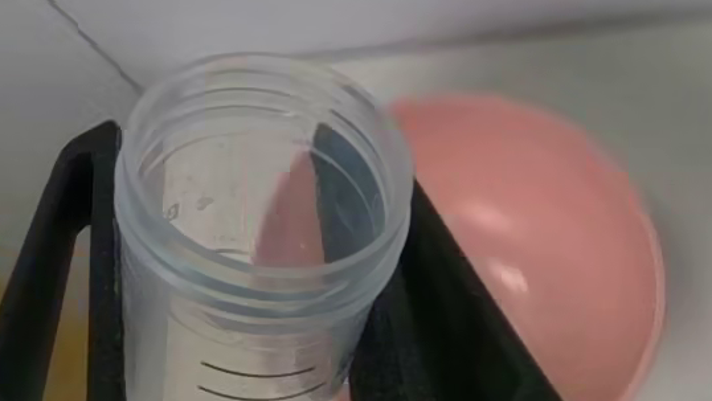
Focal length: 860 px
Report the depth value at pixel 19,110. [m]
0.528 meters
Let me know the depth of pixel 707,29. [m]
0.426 meters
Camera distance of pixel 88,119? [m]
0.543 meters
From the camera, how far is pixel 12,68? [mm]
473 millimeters
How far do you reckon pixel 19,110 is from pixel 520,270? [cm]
32.9 centimeters
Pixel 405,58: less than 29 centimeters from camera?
no
